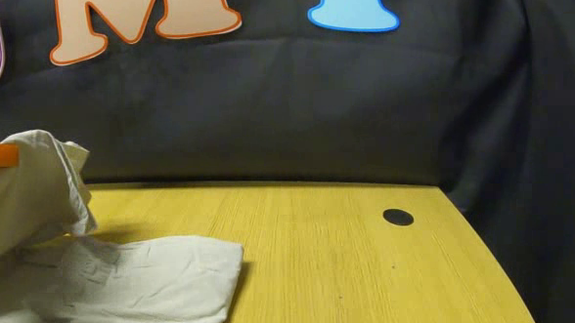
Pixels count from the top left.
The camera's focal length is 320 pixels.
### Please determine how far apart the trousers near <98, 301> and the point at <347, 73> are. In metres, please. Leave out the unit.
0.541

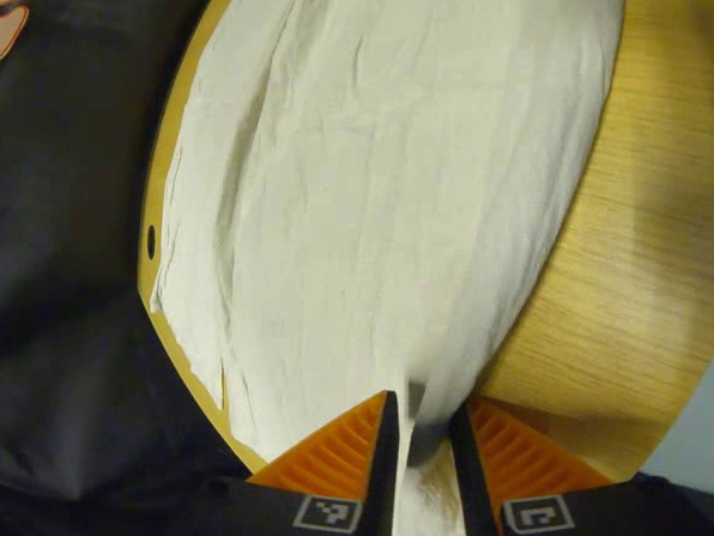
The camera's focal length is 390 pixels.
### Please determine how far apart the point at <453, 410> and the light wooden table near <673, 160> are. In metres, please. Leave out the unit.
0.122

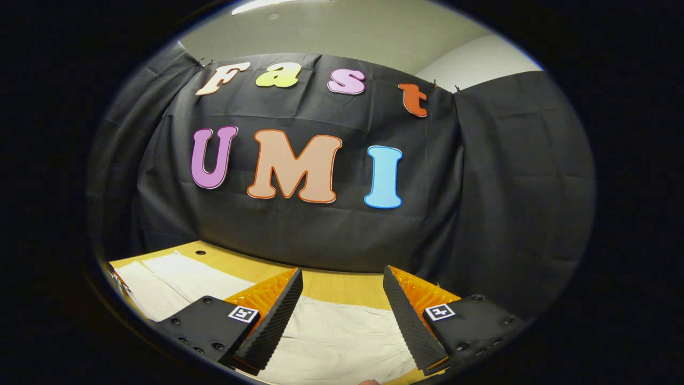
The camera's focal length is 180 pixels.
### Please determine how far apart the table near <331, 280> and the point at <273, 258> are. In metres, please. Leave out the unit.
0.278

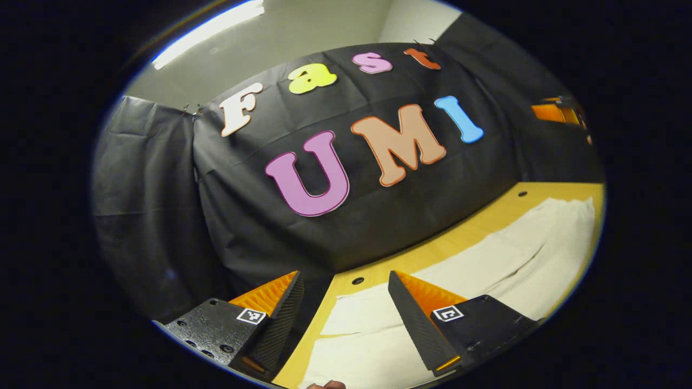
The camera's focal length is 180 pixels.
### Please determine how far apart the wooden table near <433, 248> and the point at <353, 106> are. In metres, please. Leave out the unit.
0.742

